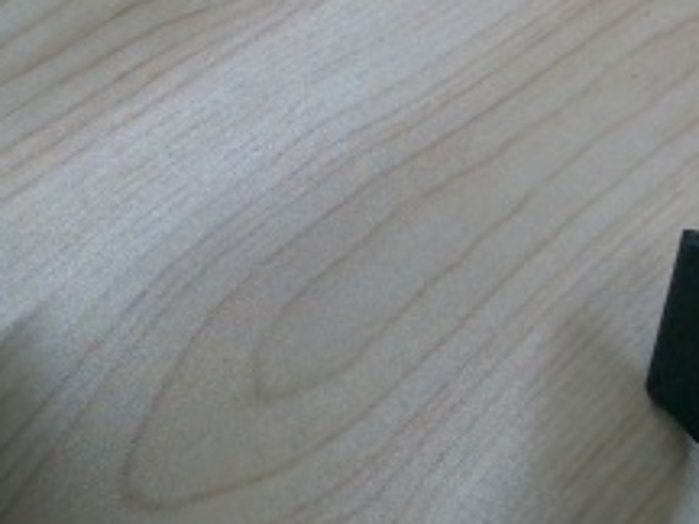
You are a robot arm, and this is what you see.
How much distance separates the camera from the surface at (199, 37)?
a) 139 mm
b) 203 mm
a)
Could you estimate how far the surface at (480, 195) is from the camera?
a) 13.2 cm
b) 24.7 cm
a)
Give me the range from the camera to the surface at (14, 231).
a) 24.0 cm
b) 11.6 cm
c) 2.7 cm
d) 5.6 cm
b)
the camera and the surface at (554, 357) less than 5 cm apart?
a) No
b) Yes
a)
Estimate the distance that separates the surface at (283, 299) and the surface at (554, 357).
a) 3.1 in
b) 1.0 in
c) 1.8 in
c)
